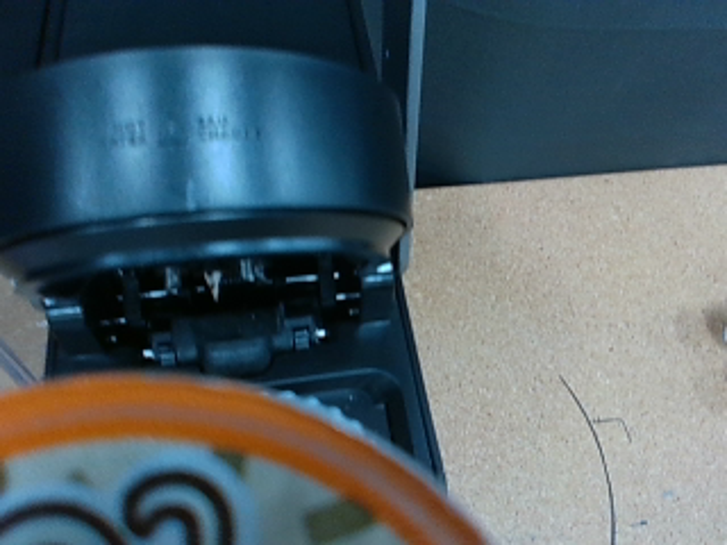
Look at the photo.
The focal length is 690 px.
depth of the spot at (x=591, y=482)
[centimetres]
approximately 48.8cm
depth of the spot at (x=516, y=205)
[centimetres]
approximately 62.0cm
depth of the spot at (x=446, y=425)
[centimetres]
approximately 50.4cm
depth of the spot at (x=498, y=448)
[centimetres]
approximately 49.7cm
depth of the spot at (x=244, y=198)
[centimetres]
approximately 13.3cm
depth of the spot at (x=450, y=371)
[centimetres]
approximately 52.7cm
